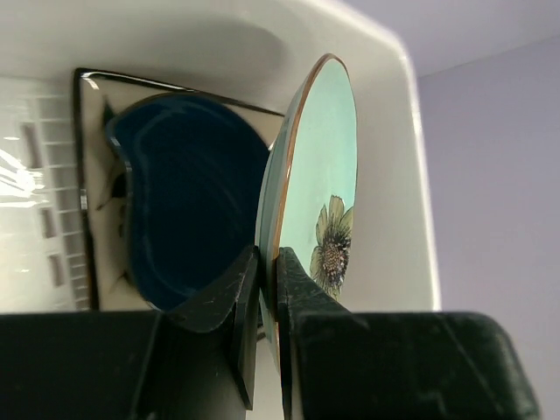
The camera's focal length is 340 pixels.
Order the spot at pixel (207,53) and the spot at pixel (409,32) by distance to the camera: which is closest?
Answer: The nearer one is the spot at pixel (207,53).
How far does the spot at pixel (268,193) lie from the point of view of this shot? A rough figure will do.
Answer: Approximately 5 in.
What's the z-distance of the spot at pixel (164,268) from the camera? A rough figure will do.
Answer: Depth: 9 in.
